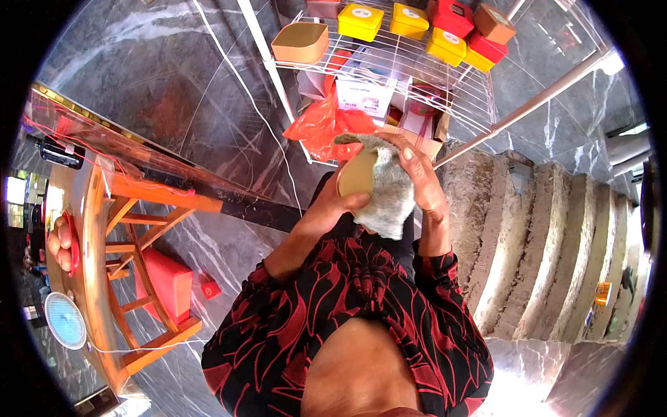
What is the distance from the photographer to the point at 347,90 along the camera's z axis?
0.48m

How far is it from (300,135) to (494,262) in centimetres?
118.2

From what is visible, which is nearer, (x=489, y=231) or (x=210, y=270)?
(x=489, y=231)

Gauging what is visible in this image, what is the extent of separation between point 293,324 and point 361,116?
0.48 meters

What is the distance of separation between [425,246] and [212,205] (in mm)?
1103

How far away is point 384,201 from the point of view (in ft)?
0.86

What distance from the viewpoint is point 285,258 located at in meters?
0.35

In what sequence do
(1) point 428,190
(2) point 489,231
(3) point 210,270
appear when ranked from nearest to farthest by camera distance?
(1) point 428,190, (2) point 489,231, (3) point 210,270

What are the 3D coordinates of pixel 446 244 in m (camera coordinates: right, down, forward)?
(0.193, 0.061, 0.324)

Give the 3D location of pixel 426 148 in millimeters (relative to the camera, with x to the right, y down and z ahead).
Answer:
(250, -162, 519)

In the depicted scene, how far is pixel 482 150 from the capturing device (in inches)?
44.72

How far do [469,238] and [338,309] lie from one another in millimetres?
1161

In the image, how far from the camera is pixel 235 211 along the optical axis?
46.64 inches

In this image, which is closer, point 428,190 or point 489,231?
point 428,190

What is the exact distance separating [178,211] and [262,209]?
0.66 meters

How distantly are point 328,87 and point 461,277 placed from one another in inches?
48.29

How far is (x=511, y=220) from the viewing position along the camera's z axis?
2.979ft

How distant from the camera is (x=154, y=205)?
3.771ft

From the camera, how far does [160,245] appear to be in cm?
115.2

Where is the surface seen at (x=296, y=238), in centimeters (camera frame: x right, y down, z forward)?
(-5.8, 4.7, 33.6)

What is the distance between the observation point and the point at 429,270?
35.4cm

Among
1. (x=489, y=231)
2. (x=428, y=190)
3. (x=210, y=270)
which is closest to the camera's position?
(x=428, y=190)
